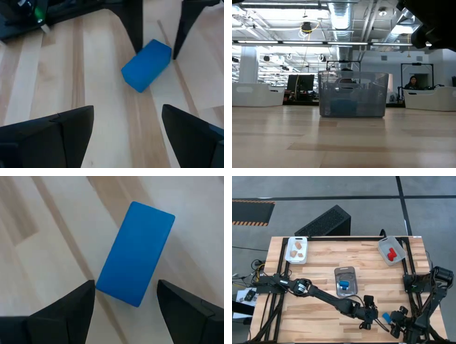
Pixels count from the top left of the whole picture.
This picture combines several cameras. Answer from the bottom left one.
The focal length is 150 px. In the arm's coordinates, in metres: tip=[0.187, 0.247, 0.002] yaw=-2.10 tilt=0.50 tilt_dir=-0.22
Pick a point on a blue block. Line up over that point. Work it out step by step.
Blue block: pixel (136, 253)
Where the gripper would land: (127, 286)
Error right in the picture: about 0.007 m
Error up in the picture: about 0.024 m
Picture right, in the arm's axes = (cos(yaw), sin(yaw)) = (cos(-2.10), sin(-2.10)) = (-0.505, -0.863)
Picture up, in the arm's axes = (-sin(yaw), cos(yaw)) = (0.863, -0.505)
Move = error right * picture right + error up * picture up = 0.007 * (-0.505, -0.863) + 0.024 * (0.863, -0.505) = (0.017, -0.018) m
Goal = tip + move = (0.187, 0.247) + (0.017, -0.018) = (0.204, 0.229) m
Length of the move = sqrt(0.017^2 + (-0.018)^2) = 0.025 m
Lined up already (within 0.02 m)? 0.025 >= 0.02, so no
